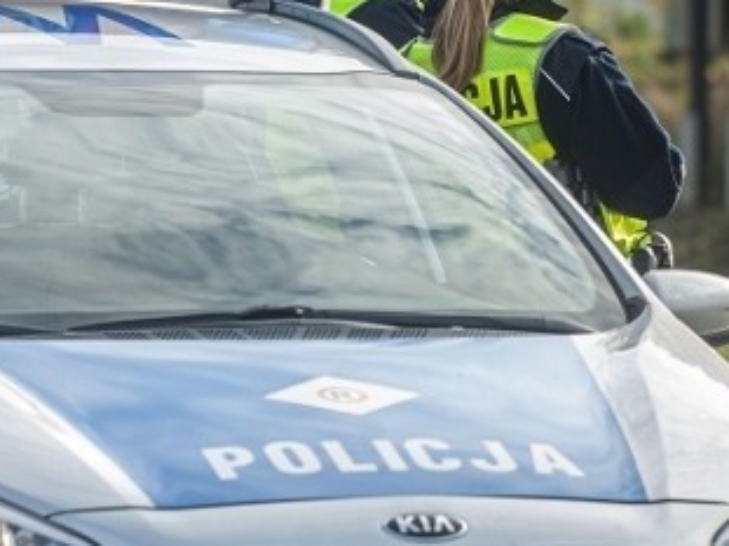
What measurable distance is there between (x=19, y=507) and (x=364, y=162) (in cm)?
151

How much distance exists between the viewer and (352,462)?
232 inches

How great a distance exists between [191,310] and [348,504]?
0.81 meters

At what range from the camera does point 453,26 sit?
835 cm

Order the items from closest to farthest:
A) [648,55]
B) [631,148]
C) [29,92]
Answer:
[29,92], [631,148], [648,55]

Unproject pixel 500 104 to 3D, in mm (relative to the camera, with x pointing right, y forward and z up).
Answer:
(288, 8381, 357)

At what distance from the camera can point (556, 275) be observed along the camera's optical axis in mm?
6908

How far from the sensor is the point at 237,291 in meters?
6.59

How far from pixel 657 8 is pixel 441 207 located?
228ft

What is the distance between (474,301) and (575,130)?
166 cm

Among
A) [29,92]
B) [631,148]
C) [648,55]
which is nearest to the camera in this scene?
[29,92]

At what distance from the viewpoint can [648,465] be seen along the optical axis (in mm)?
6086

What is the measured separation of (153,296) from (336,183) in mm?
583

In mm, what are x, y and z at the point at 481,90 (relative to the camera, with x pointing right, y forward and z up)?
(248, 8381, 387)

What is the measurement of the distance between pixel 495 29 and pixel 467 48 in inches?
3.9

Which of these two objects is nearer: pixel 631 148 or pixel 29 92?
pixel 29 92

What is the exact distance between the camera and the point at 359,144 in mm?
7159

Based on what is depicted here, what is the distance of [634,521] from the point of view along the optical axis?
19.5ft

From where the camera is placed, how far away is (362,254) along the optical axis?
22.4 ft

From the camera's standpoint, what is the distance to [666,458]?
6.12 metres

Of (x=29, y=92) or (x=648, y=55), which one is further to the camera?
(x=648, y=55)

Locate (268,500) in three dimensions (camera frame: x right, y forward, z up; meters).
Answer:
(-0.14, 5.78, -0.33)
